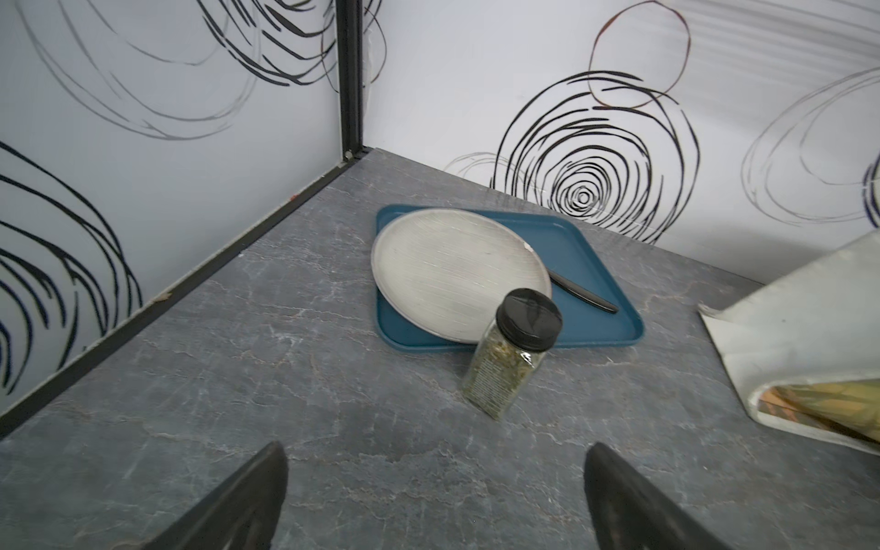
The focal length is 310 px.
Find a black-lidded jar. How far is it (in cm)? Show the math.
Location: (520, 335)
Edges: (485, 332), (536, 368)
Size in pixels = √((536 - 485)² + (368 - 332)²) = 62 px
Actual size ≈ 4.0 cm
Depth = focal length · actual size / size in pixels = 310 · 4.0 / 62 = 20.0 cm
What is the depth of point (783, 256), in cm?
49.2
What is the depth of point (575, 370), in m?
0.310
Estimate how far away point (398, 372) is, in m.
0.274
